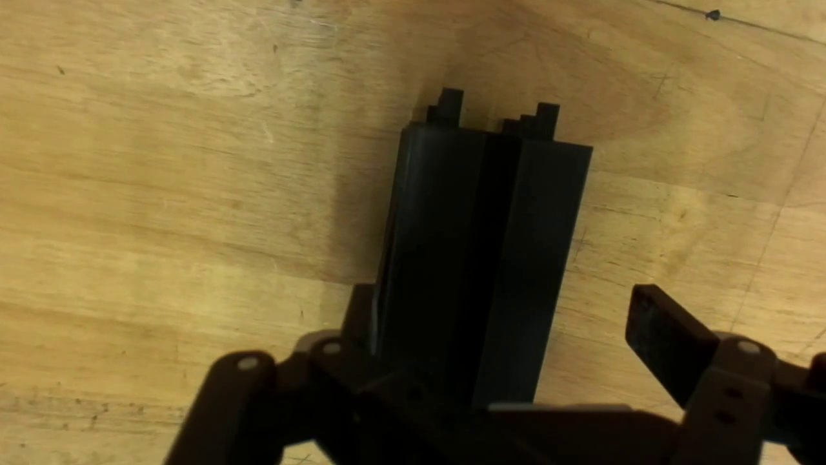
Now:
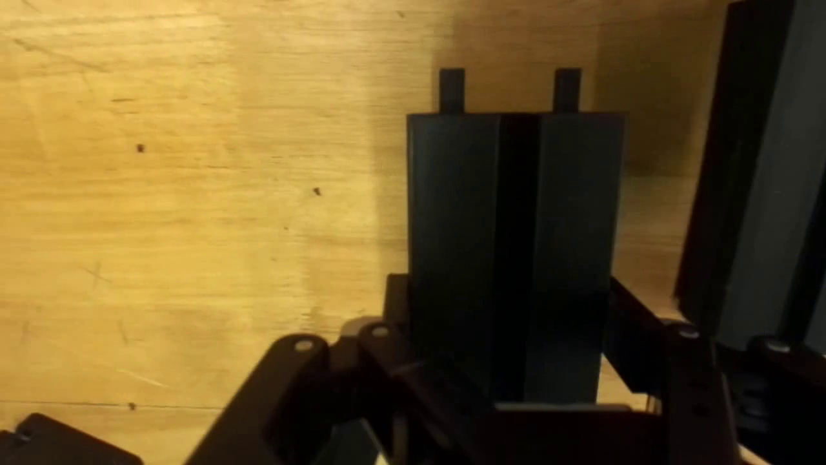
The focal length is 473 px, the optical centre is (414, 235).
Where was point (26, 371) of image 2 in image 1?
out of view
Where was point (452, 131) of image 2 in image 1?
moved
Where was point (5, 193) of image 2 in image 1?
out of view
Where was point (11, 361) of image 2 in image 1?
out of view
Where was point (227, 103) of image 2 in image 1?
out of view
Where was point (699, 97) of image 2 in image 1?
[377, 213]
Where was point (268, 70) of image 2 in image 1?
out of view
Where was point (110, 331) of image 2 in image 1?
out of view
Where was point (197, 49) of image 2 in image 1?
out of view
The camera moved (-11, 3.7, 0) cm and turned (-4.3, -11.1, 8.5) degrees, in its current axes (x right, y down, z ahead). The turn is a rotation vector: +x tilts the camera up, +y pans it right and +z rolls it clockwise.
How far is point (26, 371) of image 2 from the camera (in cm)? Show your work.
Same point in image 1: out of view, so can't triangulate
Depth ≈ 30.4 cm
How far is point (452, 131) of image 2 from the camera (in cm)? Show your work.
Same point in image 1: it moved, so can't triangulate
Depth ≈ 14.6 cm
